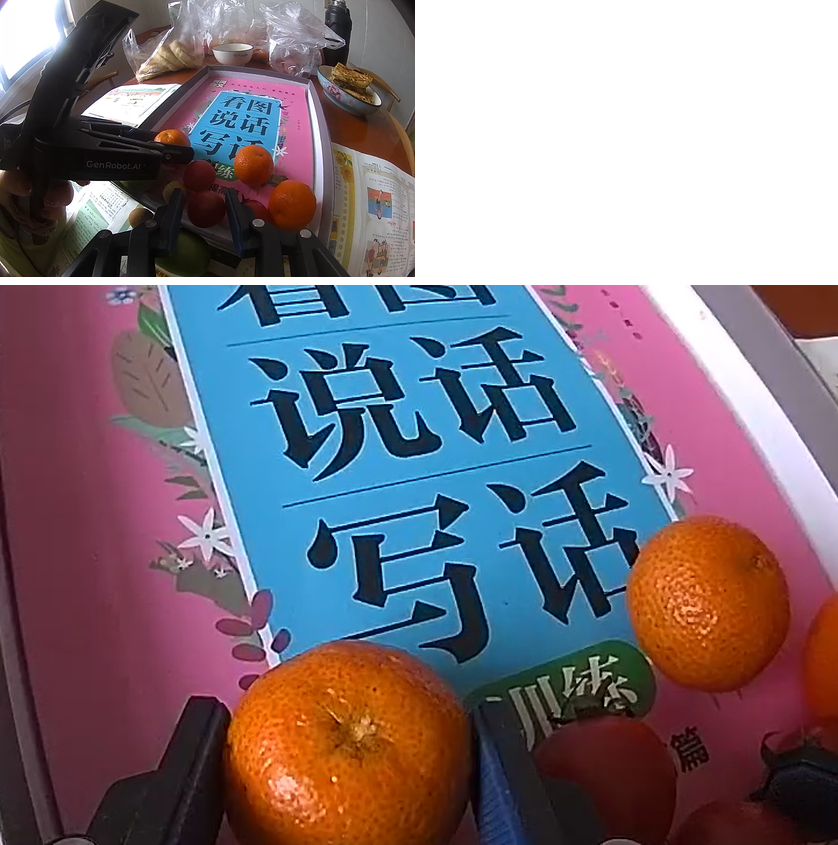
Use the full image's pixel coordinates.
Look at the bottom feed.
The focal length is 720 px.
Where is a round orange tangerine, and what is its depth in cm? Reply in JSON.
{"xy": [350, 769], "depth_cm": 9.7}
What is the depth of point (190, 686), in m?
0.133
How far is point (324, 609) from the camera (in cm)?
14.6
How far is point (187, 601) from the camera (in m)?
0.141
